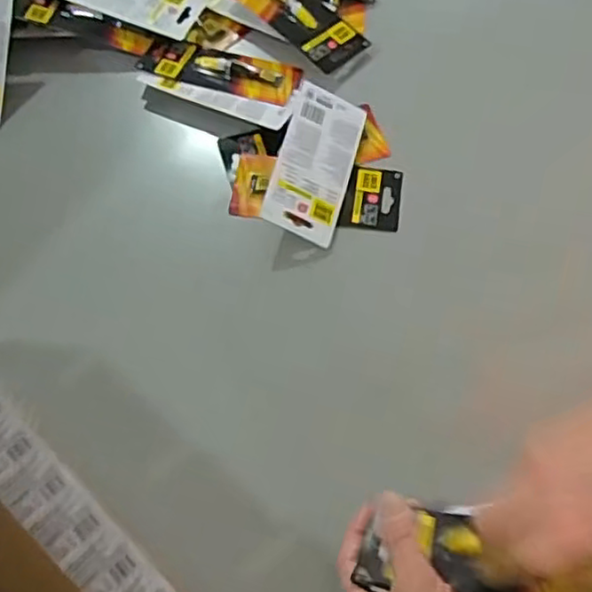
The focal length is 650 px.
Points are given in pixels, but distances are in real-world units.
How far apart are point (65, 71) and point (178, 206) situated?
185mm

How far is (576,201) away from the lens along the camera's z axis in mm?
660

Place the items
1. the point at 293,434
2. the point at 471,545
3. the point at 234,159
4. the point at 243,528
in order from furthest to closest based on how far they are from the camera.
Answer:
the point at 234,159 > the point at 293,434 > the point at 243,528 > the point at 471,545

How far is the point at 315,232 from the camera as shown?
22.68 inches

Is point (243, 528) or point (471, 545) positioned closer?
point (471, 545)

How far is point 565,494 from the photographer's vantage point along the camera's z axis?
1.067ft

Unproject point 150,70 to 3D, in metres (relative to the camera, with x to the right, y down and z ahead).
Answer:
(-0.143, -0.223, 0.663)

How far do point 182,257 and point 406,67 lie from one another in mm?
307

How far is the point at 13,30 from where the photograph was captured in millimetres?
664

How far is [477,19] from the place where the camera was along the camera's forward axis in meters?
0.708

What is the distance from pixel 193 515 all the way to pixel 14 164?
0.389m

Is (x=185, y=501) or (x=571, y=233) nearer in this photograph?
(x=185, y=501)

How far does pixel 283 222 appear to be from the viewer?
1.863 ft

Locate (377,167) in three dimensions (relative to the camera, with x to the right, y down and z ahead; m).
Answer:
(0.078, -0.122, 0.621)

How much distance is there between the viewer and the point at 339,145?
24.20 inches

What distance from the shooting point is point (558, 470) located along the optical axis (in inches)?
12.93

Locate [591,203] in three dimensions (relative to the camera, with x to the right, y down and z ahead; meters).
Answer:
(0.304, -0.095, 0.657)

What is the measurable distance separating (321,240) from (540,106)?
0.925ft

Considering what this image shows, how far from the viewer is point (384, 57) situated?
68.2 cm

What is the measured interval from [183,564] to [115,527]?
0.202ft

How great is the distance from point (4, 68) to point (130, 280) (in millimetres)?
235

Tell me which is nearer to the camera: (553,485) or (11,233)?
(553,485)

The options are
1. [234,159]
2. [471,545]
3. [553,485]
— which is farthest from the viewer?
[234,159]
